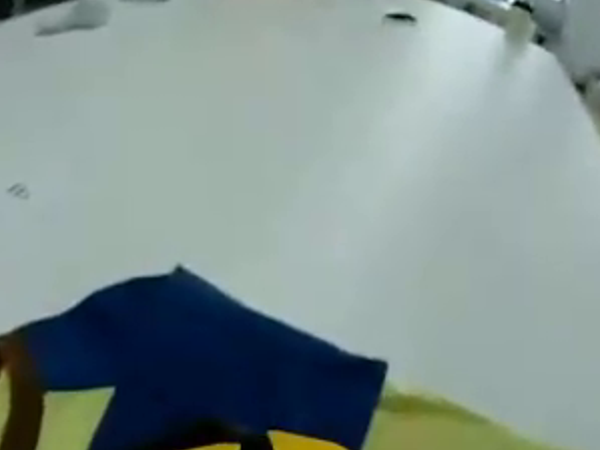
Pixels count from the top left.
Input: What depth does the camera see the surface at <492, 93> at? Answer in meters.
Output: ~0.682 m.
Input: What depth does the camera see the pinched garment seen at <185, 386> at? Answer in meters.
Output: ~0.199 m.
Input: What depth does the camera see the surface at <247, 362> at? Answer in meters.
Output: ~0.215 m.
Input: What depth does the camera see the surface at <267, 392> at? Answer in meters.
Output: ~0.204 m.
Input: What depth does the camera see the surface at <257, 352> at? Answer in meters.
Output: ~0.220 m.
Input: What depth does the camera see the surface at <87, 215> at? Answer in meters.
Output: ~0.284 m.
